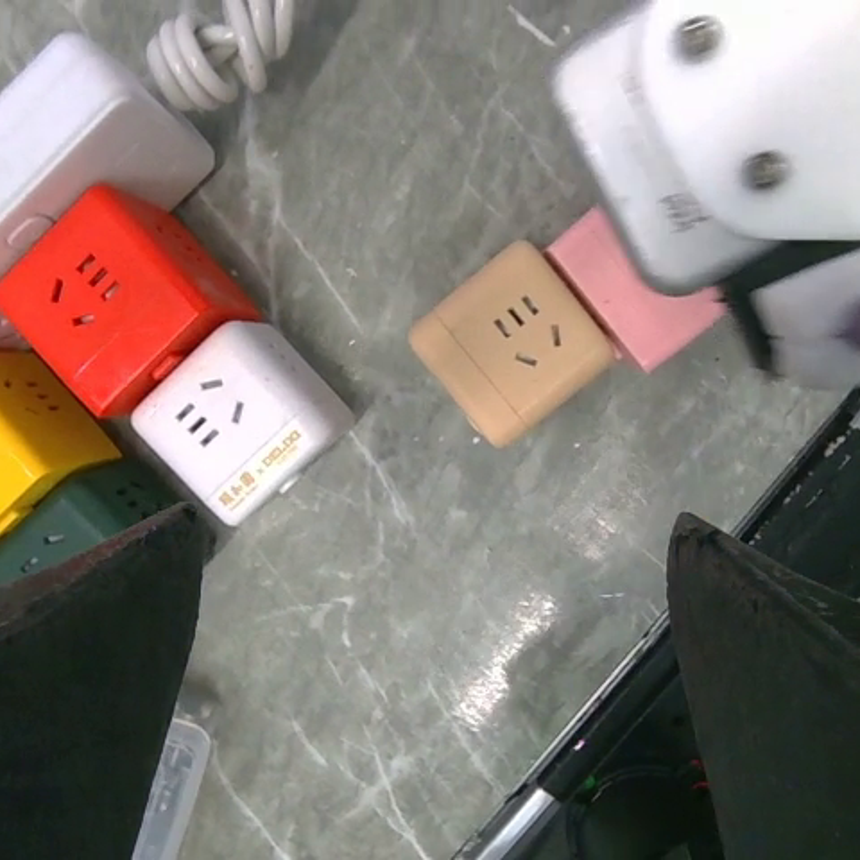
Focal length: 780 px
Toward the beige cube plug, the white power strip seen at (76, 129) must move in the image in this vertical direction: down.
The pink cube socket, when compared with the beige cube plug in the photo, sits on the right.
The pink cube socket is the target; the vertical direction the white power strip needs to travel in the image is down.
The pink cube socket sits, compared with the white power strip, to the right in the photo.
